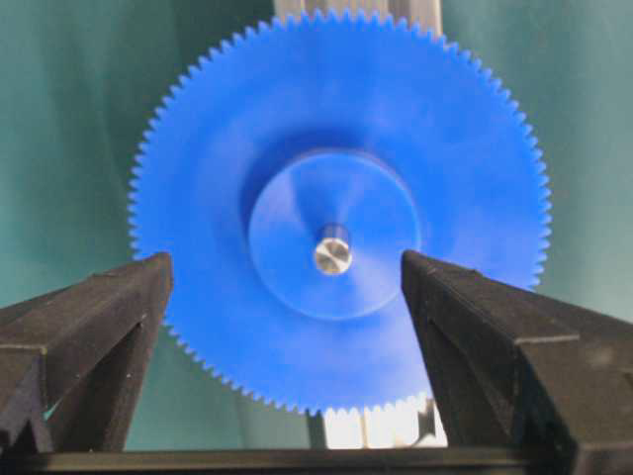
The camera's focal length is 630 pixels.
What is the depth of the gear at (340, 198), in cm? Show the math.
Physical size ~ 15.2 cm
Opposite edges: (191, 352), (475, 60)
Apparent size = sqrt((475 - 191)**2 + (352 - 60)**2) = 407 px
Distance from the camera = focal length * physical size / apparent size = 630 * 15.2 / 407 = 23.5 cm
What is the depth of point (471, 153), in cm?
22.1
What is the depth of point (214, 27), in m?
0.260
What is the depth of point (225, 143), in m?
0.226
